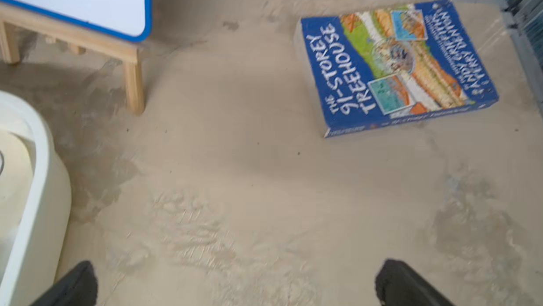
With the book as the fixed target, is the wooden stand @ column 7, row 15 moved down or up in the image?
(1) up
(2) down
2
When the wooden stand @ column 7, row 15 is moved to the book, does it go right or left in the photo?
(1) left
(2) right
2
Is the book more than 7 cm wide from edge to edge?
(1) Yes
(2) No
1
